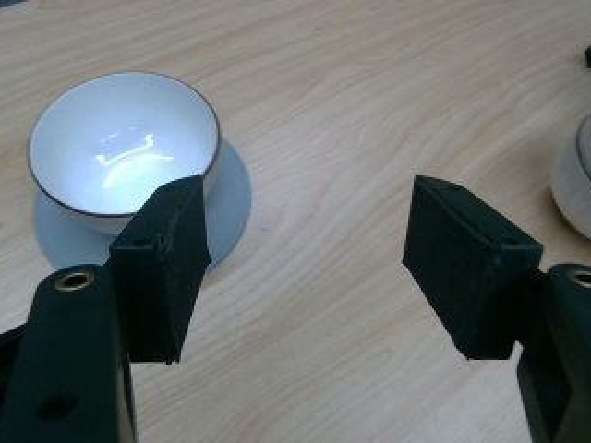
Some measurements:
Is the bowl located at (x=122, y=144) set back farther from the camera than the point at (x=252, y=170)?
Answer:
no
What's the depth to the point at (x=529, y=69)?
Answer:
16.8 in
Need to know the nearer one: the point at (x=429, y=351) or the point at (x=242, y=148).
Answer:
the point at (x=429, y=351)
